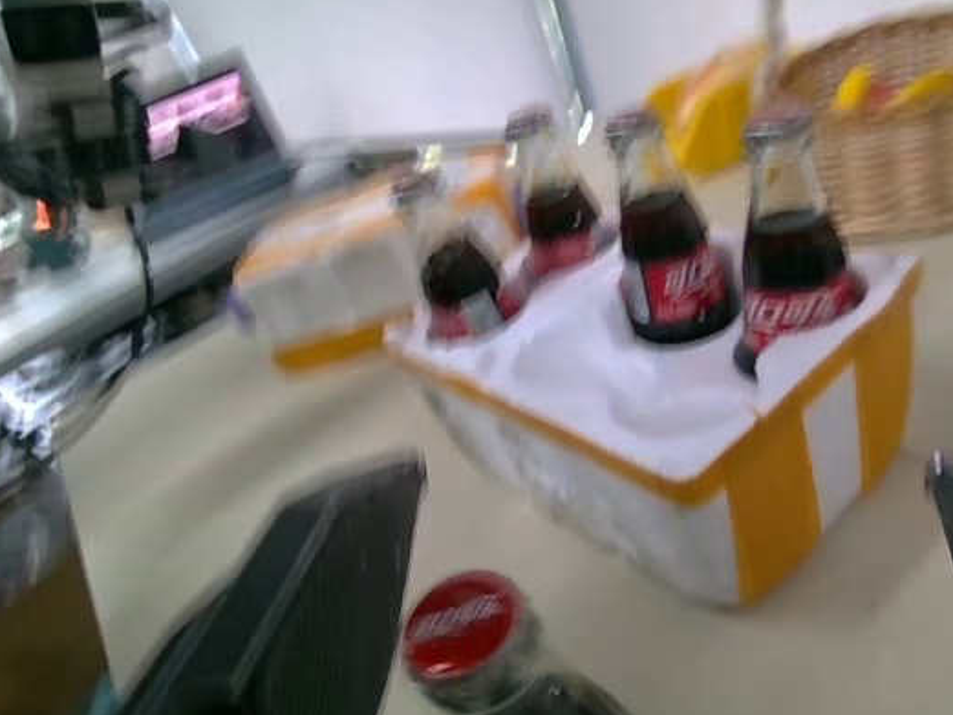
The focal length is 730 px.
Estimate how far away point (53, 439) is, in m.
0.712
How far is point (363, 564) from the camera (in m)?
0.078
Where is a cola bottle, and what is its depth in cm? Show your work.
Location: (677, 293)
Opposite edges: (626, 112), (691, 341)
Size in pixels = √((691 − 626)² + (341 − 112)²) = 238 px
Actual size ≈ 11.9 cm
Distance from the camera = focal length × actual size ÷ size in pixels = 730 × 11.9 ÷ 238 = 36.5 cm
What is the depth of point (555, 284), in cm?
42.0
